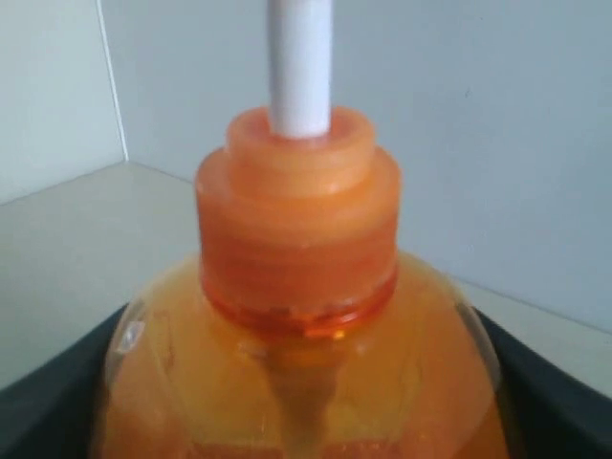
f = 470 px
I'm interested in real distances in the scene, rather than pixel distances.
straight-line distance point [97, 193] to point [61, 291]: 8.2 inches
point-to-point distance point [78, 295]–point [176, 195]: 7.8 inches
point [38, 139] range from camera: 24.9 inches
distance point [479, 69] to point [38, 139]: 22.0 inches
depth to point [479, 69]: 13.9 inches
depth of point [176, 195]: 23.6 inches
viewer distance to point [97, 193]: 24.3 inches
